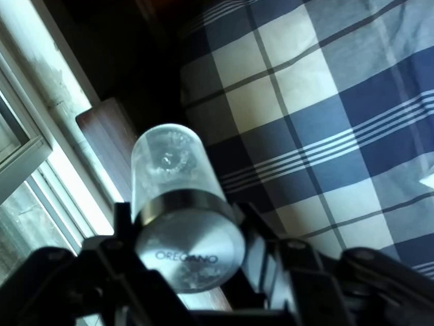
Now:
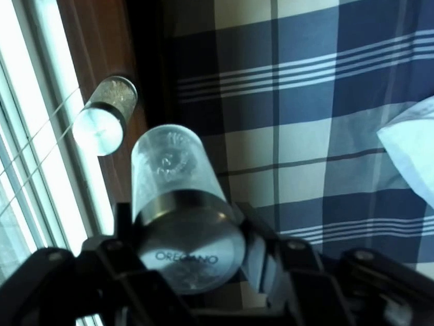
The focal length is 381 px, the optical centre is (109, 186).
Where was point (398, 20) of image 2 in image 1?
[399, 89]
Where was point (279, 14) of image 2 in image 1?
[289, 111]
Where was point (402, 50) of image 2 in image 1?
[414, 110]
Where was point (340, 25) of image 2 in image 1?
[346, 107]
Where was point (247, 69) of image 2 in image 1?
[276, 157]
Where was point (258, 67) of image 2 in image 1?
[286, 153]
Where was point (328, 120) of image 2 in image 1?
[368, 180]
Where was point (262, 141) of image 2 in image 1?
[312, 209]
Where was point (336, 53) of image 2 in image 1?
[352, 127]
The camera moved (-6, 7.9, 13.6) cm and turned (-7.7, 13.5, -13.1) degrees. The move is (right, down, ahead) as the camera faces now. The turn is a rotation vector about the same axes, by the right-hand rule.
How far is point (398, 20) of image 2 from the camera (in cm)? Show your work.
Match in image 1: (399, 89)
Lens distortion: small
Without the rotation = (399, 89) rotated by (7.7, -13.5, 13.1) degrees = (301, 103)
Shift in x = 301 - 398 = -97 px
Pixels from centre = 301 - 109 = 192 px
Depth = (focal length · move right - pixels from centre · move ahead) / shift = (381 · (-6) - 192 · 13.6) / (-97) = (-2286 - 2611.2) / (-97) = -4897.2 / (-97) = 50.5 cm
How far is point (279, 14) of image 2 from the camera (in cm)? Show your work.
Match in image 1: (289, 111)
Lens distortion: small
Without the rotation = (289, 111) rotated by (7.7, -13.5, 13.1) degrees = (209, 96)
Shift in y = 96 - 14 = 82 px
Pixels from centre = 96 - 186 = -90 px
Depth = (focal length · move down - pixels from centre · move ahead) / shift = (381 · 7.9 - (-90) · 13.6) / 82 = (3009.9 - (-1224)) / 82 = 4233.9 / 82 = 51.6 cm
